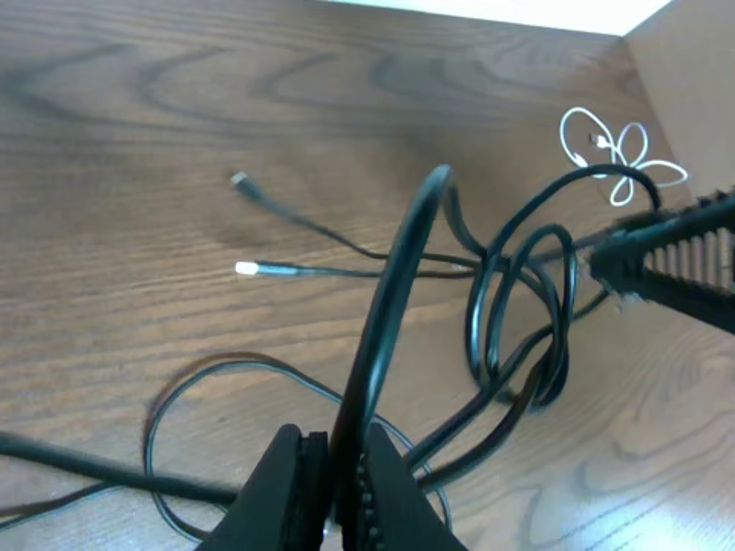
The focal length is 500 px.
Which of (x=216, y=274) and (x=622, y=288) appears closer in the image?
(x=622, y=288)

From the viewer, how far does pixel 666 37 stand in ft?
2.629

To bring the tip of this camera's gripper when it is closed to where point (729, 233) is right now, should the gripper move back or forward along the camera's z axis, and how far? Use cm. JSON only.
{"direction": "forward", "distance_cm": 12.0}

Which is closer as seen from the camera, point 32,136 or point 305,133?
point 32,136

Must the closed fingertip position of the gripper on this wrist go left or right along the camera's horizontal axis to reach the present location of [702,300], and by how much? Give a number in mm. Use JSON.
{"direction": "right", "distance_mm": 153}

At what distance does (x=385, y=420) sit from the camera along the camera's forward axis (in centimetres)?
41.4

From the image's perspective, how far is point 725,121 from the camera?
0.764 metres

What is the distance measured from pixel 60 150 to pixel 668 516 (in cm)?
70.0

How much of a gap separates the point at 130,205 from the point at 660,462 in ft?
2.048

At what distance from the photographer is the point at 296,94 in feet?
1.512

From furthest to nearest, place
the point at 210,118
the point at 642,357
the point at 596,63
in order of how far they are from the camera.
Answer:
1. the point at 596,63
2. the point at 642,357
3. the point at 210,118

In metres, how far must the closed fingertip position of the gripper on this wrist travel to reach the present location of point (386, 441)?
0.017

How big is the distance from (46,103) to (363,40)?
0.321 metres

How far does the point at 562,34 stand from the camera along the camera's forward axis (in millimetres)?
754

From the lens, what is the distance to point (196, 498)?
323 millimetres

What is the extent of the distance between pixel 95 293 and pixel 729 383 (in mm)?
804

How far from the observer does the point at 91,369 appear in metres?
0.310

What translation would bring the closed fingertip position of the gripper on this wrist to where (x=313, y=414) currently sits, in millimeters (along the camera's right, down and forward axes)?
(-35, 74, 289)

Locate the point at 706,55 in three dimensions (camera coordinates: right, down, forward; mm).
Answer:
(500, -325, 768)

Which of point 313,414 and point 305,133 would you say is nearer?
point 313,414

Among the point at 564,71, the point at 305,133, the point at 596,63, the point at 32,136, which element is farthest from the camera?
the point at 596,63

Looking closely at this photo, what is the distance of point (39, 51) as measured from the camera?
0.345 m

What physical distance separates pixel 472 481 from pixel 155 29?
0.474 meters

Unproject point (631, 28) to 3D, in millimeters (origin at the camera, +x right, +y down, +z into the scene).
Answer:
(426, -402, 834)

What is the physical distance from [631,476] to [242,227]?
0.494 meters

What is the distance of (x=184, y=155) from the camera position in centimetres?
38.5

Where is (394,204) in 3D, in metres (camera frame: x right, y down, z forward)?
(0.025, -0.069, 0.487)
